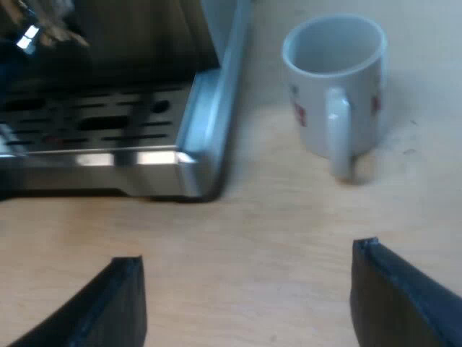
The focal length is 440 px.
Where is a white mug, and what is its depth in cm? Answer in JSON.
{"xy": [334, 54], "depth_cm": 40.4}
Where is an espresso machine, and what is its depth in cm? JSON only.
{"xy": [125, 112], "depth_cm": 42.8}
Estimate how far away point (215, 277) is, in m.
0.358
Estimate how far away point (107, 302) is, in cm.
8.9
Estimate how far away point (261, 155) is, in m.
0.430
